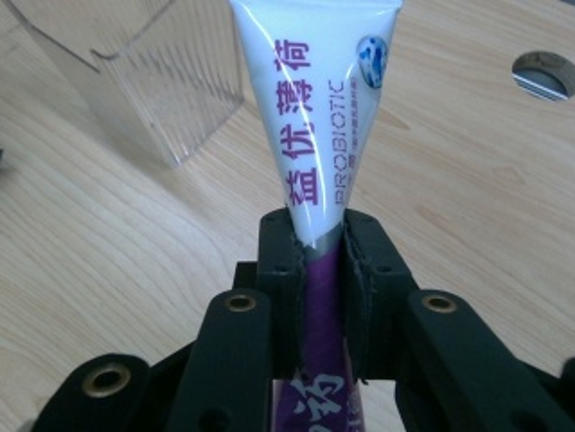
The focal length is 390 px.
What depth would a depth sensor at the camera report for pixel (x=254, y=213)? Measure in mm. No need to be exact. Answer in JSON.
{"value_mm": 259}

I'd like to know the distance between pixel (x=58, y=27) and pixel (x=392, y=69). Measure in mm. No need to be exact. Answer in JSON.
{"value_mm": 240}

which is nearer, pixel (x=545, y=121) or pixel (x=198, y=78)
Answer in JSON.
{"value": "pixel (x=198, y=78)"}

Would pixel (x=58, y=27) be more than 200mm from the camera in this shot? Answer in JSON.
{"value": true}

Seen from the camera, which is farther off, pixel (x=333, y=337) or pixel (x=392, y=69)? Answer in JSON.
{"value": "pixel (x=392, y=69)"}

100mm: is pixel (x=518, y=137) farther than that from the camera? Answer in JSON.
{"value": true}

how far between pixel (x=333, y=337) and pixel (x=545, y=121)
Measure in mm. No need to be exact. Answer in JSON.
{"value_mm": 281}

